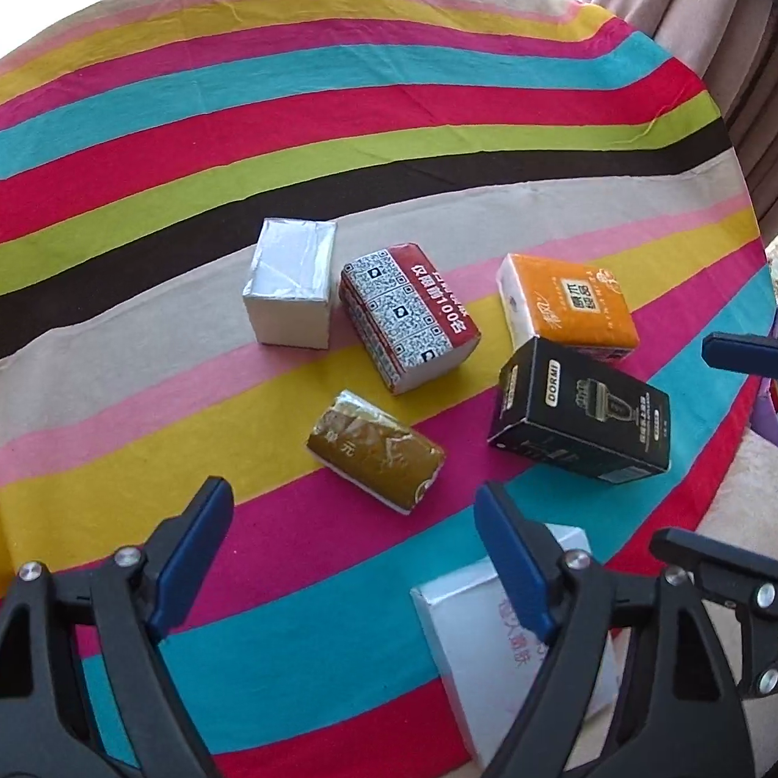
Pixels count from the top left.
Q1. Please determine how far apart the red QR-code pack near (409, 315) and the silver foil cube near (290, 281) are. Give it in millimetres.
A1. 49 millimeters.

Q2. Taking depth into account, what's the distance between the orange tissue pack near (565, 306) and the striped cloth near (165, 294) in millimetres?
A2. 204 millimeters.

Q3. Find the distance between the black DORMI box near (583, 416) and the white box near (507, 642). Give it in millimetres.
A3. 88 millimeters.

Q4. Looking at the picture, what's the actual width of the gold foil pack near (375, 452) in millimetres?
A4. 27 millimeters.

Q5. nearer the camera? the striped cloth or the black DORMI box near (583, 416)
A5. The black DORMI box.

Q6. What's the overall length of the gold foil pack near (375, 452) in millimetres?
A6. 46 millimeters.

